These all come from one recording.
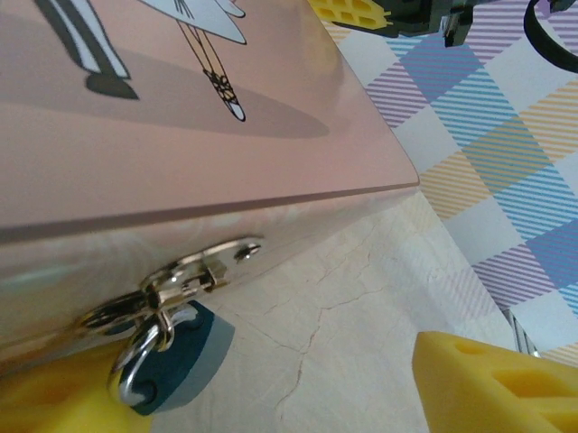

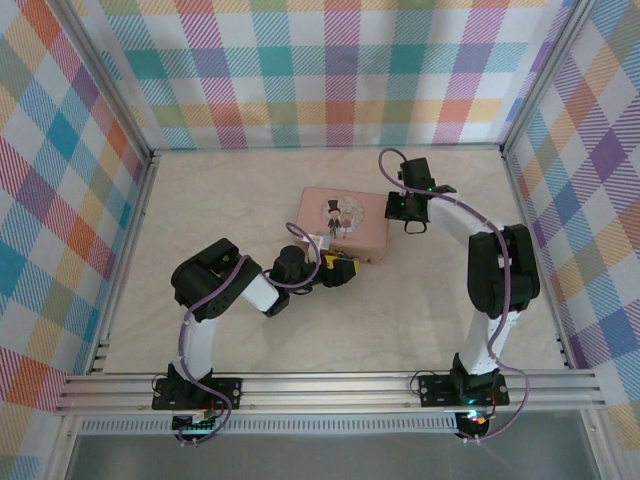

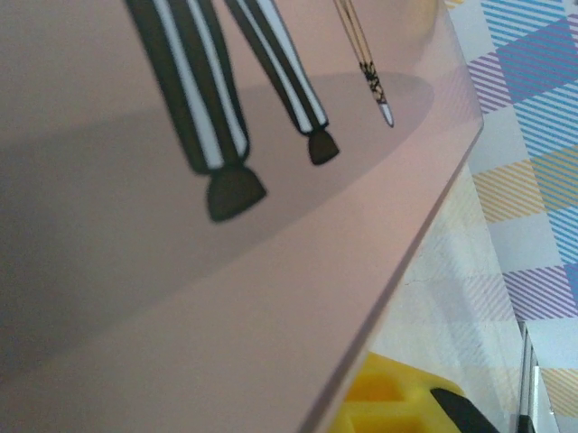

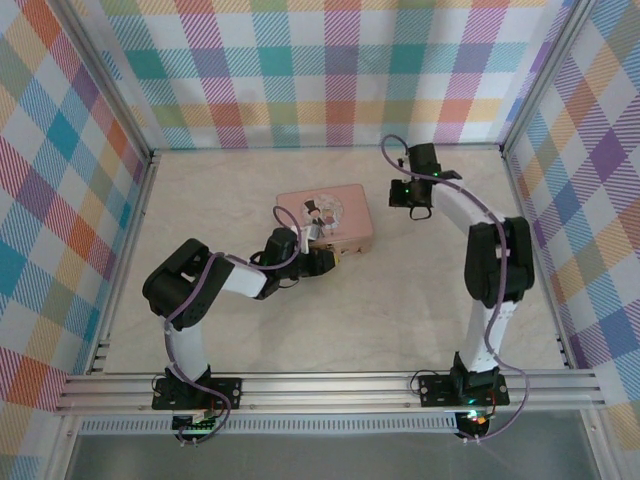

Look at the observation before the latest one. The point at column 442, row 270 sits 325 mm from the camera.
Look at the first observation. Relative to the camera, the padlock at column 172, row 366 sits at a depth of 82 mm.
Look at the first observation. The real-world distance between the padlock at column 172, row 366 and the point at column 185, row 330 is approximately 8 mm.
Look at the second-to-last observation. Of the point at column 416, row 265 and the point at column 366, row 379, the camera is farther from the point at column 416, row 265.
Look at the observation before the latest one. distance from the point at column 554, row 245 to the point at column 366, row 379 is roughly 625 mm
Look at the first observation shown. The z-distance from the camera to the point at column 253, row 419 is 132 mm.
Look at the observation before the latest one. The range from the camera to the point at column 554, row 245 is 545 mm.
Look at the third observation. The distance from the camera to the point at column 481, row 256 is 461 mm.
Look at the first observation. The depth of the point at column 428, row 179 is 588 mm.
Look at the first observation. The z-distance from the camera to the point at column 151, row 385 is 80 mm.
